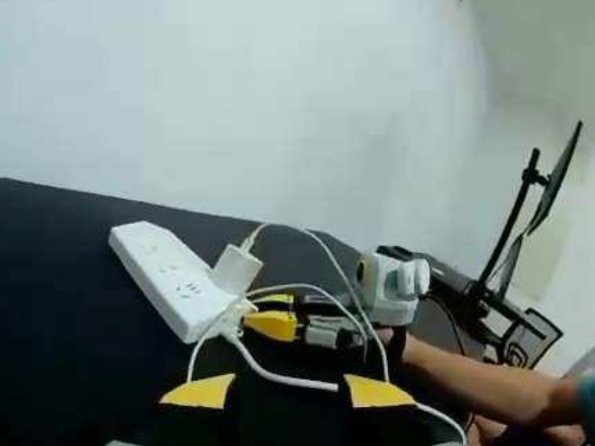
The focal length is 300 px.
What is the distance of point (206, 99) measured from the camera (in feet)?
1.920

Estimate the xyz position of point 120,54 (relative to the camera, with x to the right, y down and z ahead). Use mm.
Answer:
(-320, -322, 408)

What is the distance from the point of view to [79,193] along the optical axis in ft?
1.484

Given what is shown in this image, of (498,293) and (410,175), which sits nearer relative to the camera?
(498,293)

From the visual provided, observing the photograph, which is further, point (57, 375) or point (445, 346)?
point (445, 346)

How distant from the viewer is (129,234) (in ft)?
1.067

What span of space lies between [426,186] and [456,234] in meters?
1.004

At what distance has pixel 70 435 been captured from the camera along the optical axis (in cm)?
9.7

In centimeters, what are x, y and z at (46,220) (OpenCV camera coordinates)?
(-35.2, -1.3, 30.4)

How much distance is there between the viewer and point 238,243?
58.7 centimetres

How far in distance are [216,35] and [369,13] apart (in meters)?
0.576

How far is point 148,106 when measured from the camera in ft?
1.639

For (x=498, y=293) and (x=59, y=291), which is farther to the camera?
(x=498, y=293)

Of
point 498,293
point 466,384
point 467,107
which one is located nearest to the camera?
point 466,384

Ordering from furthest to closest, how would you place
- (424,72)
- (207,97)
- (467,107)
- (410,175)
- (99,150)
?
(467,107) → (410,175) → (424,72) → (207,97) → (99,150)

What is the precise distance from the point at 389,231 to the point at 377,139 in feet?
1.891

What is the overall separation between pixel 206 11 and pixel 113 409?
26.23 inches

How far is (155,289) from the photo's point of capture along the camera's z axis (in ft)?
0.855

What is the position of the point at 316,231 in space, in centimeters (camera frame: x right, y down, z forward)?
(6.7, 2.9, 105.7)

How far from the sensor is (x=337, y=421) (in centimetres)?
21.6

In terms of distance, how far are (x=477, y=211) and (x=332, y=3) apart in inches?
86.18

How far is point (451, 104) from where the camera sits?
145.7 centimetres

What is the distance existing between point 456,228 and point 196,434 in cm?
269.3
